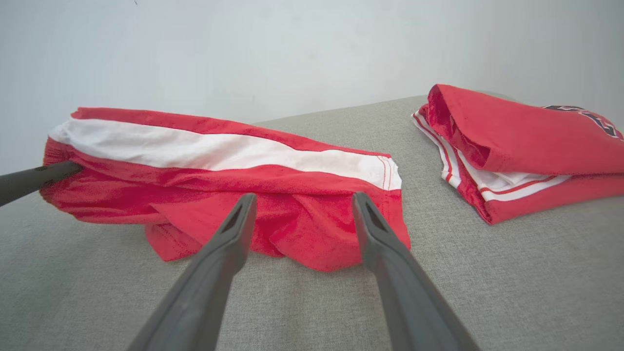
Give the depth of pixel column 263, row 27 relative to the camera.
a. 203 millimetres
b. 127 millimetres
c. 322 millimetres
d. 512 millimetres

d

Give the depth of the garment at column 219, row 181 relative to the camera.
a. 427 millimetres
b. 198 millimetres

b

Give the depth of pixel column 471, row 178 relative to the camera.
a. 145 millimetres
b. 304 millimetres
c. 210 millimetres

c

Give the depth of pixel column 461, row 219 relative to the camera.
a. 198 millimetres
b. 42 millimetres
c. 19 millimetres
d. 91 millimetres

a

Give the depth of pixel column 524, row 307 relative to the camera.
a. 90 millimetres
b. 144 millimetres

b

